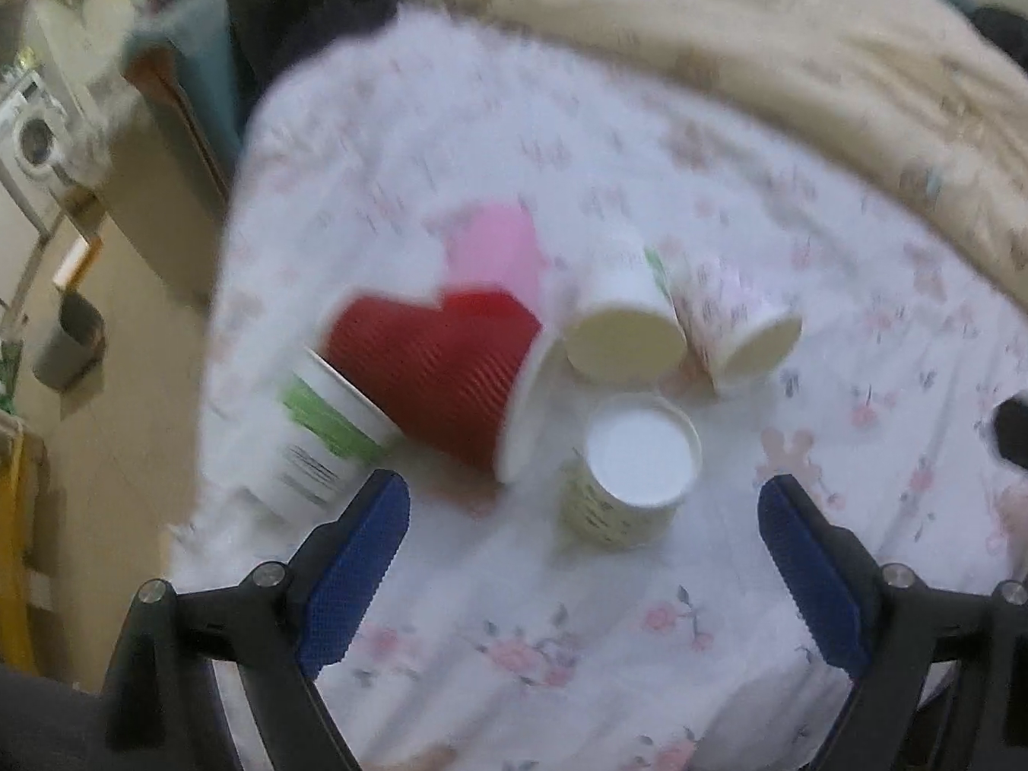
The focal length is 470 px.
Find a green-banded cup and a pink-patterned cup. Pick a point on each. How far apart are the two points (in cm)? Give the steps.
Green-banded cup: pixel (322, 448), depth ~ 20.9 cm
Pink-patterned cup: pixel (740, 334), depth ~ 25.3 cm
Difference across the image ~ 22.9 cm
Depth difference = 25.3 - 20.9 = 4.4 cm
Straight-line distance = sqrt(difference across the image**2 + depth difference**2) = sqrt(22.9**2 + 4.4**2) = 23.3 cm
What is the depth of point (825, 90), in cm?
41.1
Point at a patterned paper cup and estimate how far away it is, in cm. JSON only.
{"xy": [629, 478], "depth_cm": 19.9}
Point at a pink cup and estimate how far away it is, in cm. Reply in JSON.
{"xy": [496, 250], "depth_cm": 28.7}
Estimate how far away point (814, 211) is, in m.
0.387
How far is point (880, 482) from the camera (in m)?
0.260
